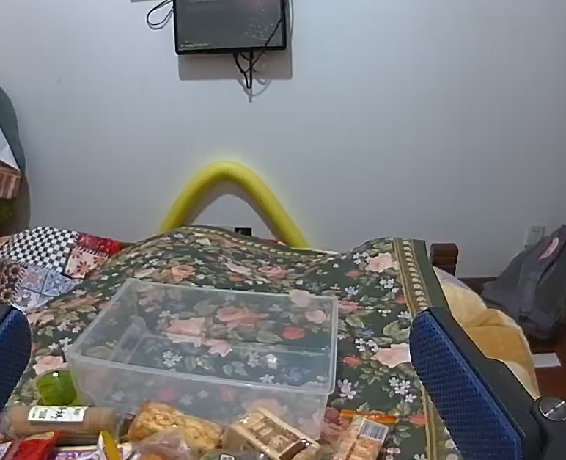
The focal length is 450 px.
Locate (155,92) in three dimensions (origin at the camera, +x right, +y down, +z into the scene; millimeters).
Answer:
(-474, -516, 1597)

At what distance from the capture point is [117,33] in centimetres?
152.2

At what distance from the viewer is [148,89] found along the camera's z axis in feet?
5.225

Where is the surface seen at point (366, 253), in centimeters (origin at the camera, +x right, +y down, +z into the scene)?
(15.2, 4.4, 81.9)

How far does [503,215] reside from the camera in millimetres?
1673

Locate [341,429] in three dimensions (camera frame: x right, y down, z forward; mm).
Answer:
(58, 184, 390)

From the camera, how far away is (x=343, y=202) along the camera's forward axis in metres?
1.698

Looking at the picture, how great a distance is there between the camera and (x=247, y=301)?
52.6 centimetres

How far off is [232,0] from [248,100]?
1.204ft

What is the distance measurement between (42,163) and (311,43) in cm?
121.0

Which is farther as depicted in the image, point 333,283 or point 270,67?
point 270,67

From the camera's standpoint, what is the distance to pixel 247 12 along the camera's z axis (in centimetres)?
140.2

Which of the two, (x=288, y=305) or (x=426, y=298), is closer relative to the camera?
(x=288, y=305)

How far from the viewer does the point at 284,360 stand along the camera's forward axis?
1.708 ft

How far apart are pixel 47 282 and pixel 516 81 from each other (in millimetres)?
1695

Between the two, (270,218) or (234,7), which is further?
(270,218)

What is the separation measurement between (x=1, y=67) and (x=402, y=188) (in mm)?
1734

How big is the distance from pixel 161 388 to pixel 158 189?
142.0 centimetres

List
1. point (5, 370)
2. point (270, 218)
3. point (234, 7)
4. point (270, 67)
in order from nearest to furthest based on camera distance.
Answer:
point (5, 370)
point (234, 7)
point (270, 67)
point (270, 218)

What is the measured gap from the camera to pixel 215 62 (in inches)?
60.81

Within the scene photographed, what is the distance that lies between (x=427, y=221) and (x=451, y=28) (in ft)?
2.390

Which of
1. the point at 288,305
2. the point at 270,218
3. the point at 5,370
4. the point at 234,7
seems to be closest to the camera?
the point at 5,370

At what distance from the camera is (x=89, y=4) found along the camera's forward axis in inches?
58.28
